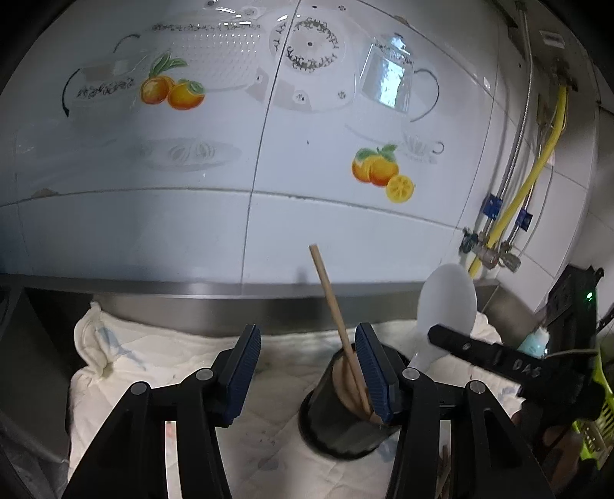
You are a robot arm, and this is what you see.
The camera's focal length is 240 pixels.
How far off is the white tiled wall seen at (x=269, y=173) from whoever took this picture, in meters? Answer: 0.22 m.
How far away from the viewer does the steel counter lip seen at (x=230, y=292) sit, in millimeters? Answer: 255 mm.
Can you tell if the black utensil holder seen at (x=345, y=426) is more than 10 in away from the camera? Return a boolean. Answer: False
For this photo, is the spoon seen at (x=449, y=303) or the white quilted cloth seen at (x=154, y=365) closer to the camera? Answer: The spoon.
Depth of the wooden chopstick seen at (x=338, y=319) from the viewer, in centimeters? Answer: 22 cm.
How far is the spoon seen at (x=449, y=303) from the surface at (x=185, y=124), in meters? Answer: 0.29 m.
